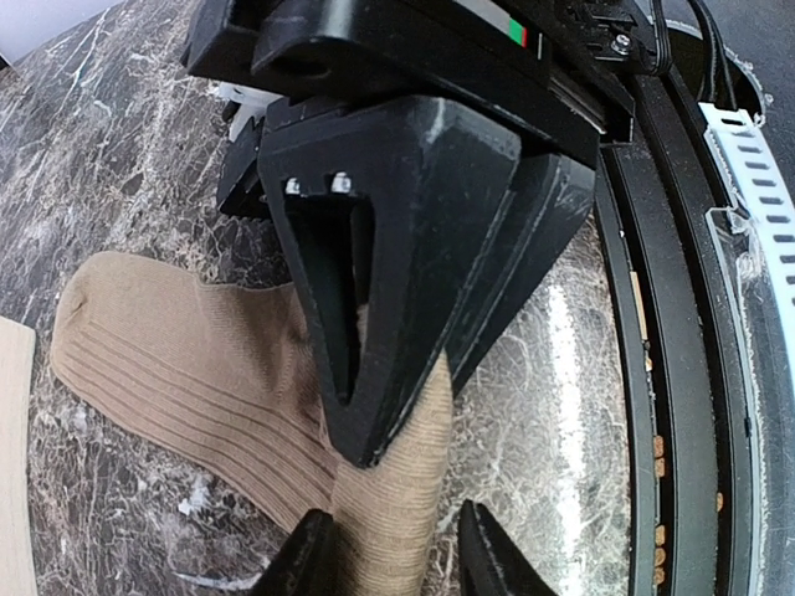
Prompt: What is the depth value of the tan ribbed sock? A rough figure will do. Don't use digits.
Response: One hundred seventy-six millimetres.

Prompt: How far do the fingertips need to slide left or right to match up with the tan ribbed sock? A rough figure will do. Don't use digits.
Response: Left eighty-five millimetres.

